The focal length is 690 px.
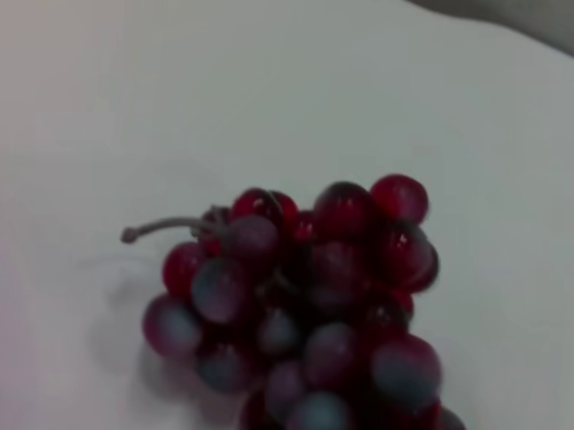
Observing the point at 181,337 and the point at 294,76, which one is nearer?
the point at 181,337

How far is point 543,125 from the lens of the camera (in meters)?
0.383

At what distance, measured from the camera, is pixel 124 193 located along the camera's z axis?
279 millimetres

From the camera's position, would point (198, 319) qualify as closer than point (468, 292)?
Yes

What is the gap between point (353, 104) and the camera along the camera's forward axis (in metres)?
0.356

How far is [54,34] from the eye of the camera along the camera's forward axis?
33.0 cm

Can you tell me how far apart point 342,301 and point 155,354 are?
0.077m

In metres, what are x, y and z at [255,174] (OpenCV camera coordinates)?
(-0.014, -0.018, 0.304)

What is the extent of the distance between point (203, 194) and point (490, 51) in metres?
0.219

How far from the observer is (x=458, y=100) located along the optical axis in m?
0.381

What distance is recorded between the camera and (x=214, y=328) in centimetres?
22.5

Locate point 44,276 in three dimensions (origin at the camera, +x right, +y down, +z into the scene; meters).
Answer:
(-0.088, 0.022, 0.250)

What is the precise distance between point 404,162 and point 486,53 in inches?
4.73

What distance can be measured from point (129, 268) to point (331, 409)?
0.105 m

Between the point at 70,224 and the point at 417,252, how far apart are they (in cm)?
13.4

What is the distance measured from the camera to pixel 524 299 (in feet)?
0.981

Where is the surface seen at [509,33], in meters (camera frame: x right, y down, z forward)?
(0.135, -0.110, 0.429)

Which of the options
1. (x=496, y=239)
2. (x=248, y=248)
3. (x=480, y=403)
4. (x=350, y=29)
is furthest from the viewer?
(x=350, y=29)

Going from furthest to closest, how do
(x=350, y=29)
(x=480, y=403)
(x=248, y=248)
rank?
(x=350, y=29), (x=480, y=403), (x=248, y=248)

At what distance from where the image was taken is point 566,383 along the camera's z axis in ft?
0.910

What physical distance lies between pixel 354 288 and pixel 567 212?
18.1cm

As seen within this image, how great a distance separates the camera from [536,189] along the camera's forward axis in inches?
13.72
